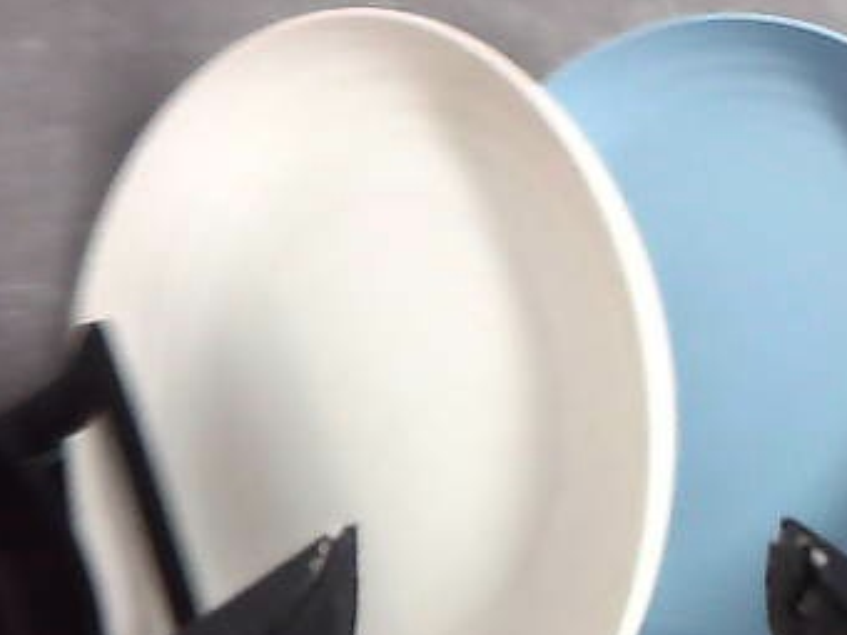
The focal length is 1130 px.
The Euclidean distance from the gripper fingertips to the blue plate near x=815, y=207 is 24.9 cm.
